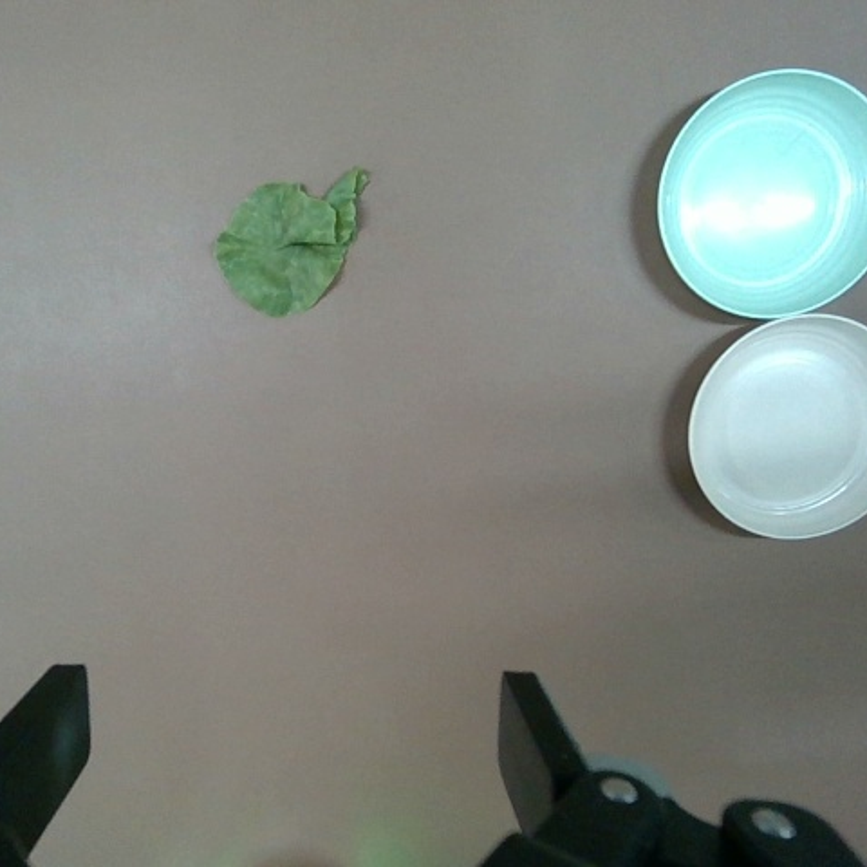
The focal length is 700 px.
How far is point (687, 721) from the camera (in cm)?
67.4
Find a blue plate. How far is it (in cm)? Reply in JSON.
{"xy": [781, 172], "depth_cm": 59.1}
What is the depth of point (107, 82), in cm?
59.6
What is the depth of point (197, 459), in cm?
64.4
